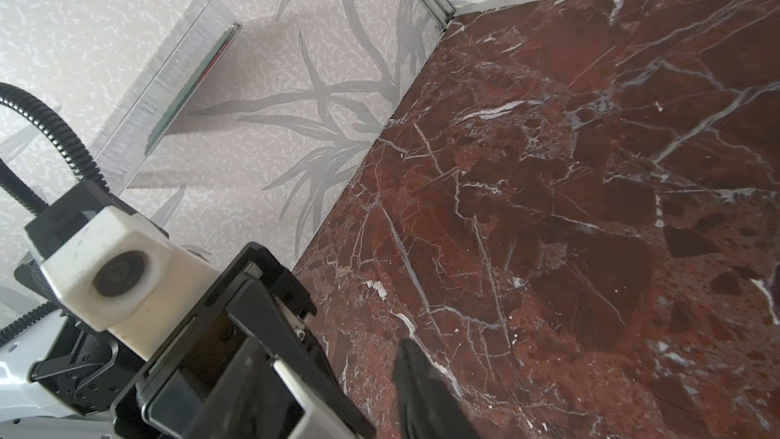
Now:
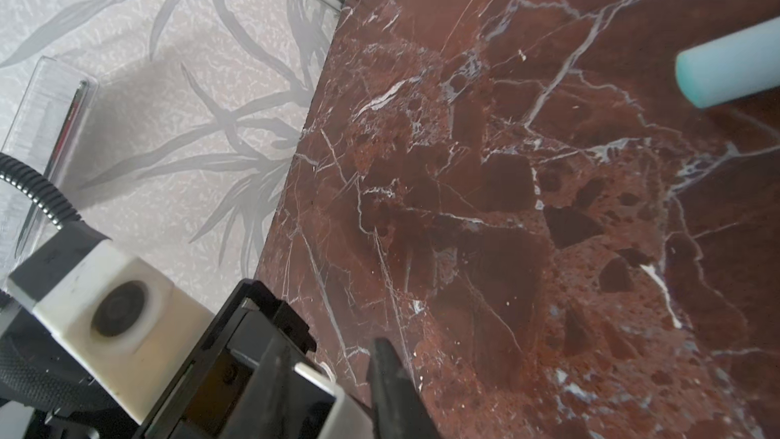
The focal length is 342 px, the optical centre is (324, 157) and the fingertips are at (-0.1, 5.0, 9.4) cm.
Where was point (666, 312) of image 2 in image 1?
[767, 313]
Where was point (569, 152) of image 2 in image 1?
[695, 189]
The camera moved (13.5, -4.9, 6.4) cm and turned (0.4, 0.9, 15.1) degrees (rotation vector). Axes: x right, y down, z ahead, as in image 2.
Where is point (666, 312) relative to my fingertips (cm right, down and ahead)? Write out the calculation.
Same point in image 1: (767, 313)
Lens distortion: small
With the camera's turn undone = (767, 313) rotated by (-0.4, -0.9, -15.1) degrees = (779, 195)
Disparity in y = 195 - 312 = -117 px
Pixels from centre = 195 - 157 = 38 px
Depth = (focal length · move down - pixels from centre · move ahead) / disparity = (342 · (-4.9) - 38 · 6.4) / (-117) = (-1675.8 - 243.2) / (-117) = -1919 / (-117) = 16.4 cm
Right of the camera ≈ 16.5 cm
Down from the camera ≈ 7.0 cm
Offset = (right, down, depth) - fingertips = (16.5, 7.0, 16.4) - (-0.1, 5.0, 9.4) = (16.6, 2.0, 7.0) cm
Would closing now pinch that exact spot? no
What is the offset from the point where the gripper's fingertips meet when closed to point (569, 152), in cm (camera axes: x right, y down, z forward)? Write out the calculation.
Same point in image 1: (695, 189)
Lens distortion: small
With the camera's turn undone = (695, 189) rotated by (-0.4, -0.9, -15.1) degrees = (679, 95)
Disparity in x = 679 - 569 = 110 px
Pixels from centre = 679 - 324 = 355 px
Depth = (focal length · move right - pixels from centre · move ahead) / disparity = (342 · 13.5 - 355 · 6.4) / 110 = (4617 - 2272) / 110 = 2345 / 110 = 21.3 cm
Right of the camera = (x - centre x) · depth / focal length = (569 - 324) · 21.3 / 342 = 15.3 cm
Down from the camera = (y - centre y) · depth / focal length = (152 - 157) · 21.3 / 342 = -0.3 cm
Offset = (right, down, depth) - fingertips = (15.3, -0.3, 21.3) - (-0.1, 5.0, 9.4) = (15.4, -5.3, 11.9) cm
Would closing now pinch that exact spot? no
